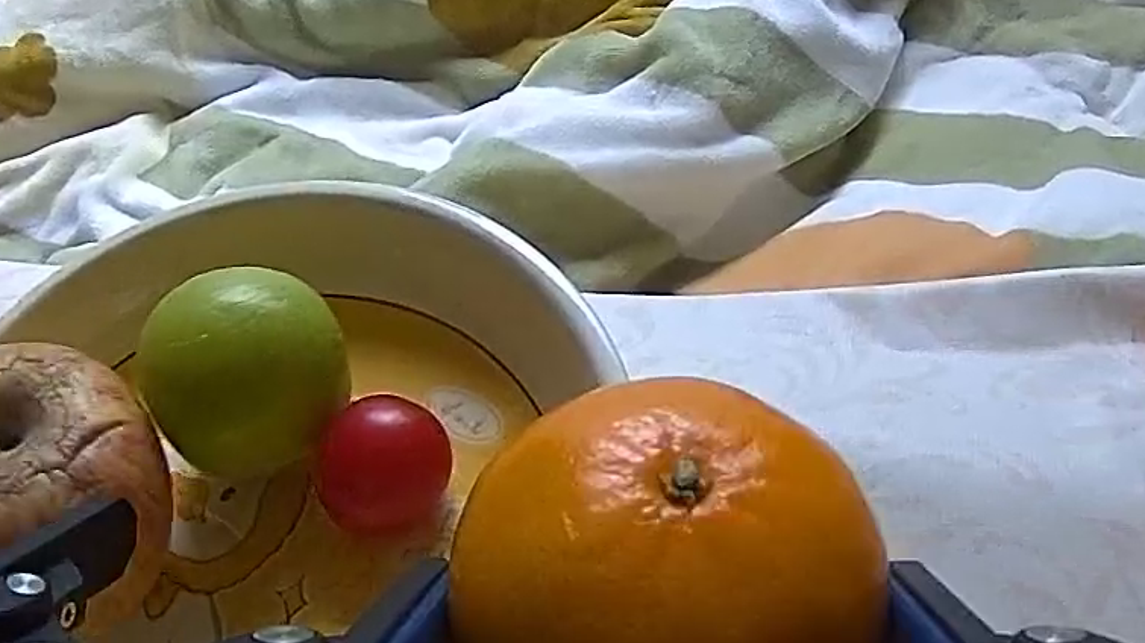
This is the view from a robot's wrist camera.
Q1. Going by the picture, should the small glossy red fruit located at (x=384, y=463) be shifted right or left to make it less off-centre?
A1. right

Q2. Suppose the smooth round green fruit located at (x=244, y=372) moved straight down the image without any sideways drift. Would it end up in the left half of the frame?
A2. yes

